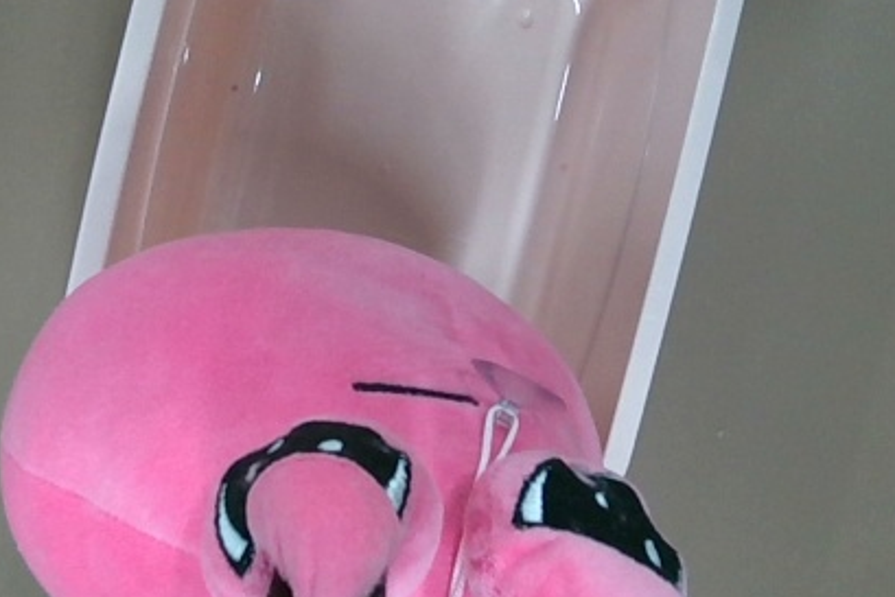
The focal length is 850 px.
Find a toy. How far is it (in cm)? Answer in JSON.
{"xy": [163, 425], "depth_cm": 19.9}
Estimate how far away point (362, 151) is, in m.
0.470
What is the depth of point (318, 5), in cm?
46.3
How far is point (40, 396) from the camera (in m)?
0.212
